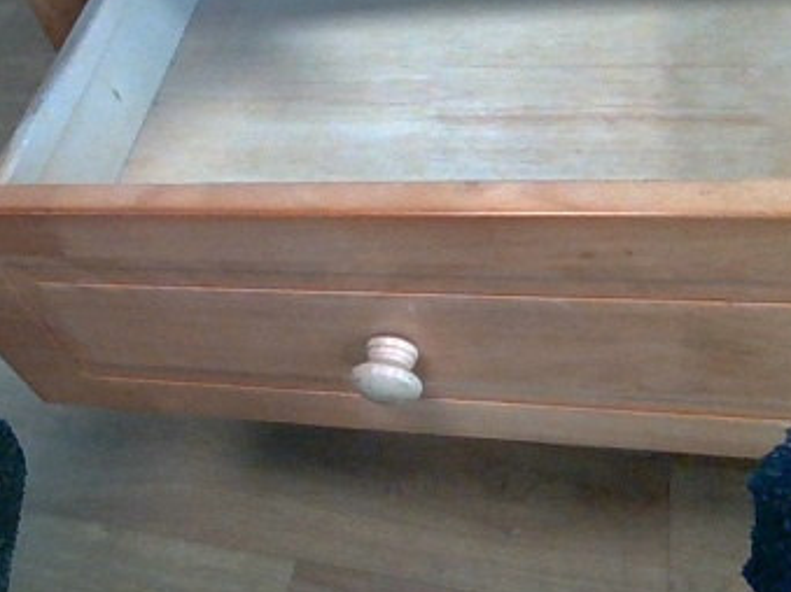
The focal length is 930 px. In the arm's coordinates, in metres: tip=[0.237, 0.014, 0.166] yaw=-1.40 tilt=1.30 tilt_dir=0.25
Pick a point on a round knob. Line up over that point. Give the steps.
Round knob: at (386, 367)
Spot straight below the gripper: below the image
Gap right in the image: about -0.023 m
Gap up in the image: about 0.135 m
Image right, in the arm's axes = (cos(yaw), sin(yaw)) = (cos(-1.40), sin(-1.40)) = (0.170, -0.985)
Image up, in the arm's axes = (-sin(yaw), cos(yaw)) = (0.985, 0.170)
Move = gap right * image right + gap up * image up = -0.023 * (0.170, -0.985) + 0.135 * (0.985, 0.170) = (0.129, 0.046) m
Target = tip + move = (0.237, 0.014) + (0.129, 0.046) = (0.366, 0.060) m
Distance to move = sqrt(0.129^2 + 0.046^2) = 0.137 m
Lined up before moving (within 0.02 m)? 0.137 >= 0.02, so no
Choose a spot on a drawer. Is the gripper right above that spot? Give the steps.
Drawer: at (486, 94)
Spot straight below the gripper: below the image
Gap right in the image: about 0.029 m
Gap up in the image: about 0.312 m
Image right, in the arm's axes = (cos(yaw), sin(yaw)) = (cos(-1.40), sin(-1.40)) = (0.170, -0.985)
Image up, in the arm's axes = (-sin(yaw), cos(yaw)) = (0.985, 0.170)
Move = gap right * image right + gap up * image up = 0.029 * (0.170, -0.985) + 0.312 * (0.985, 0.170) = (0.312, 0.024) m
Target = tip + move = (0.237, 0.014) + (0.312, 0.024) = (0.549, 0.038) m
Distance to move = sqrt(0.312^2 + 0.024^2) = 0.313 m
Lined up (within 0.02 m)? 0.313 >= 0.02, so no
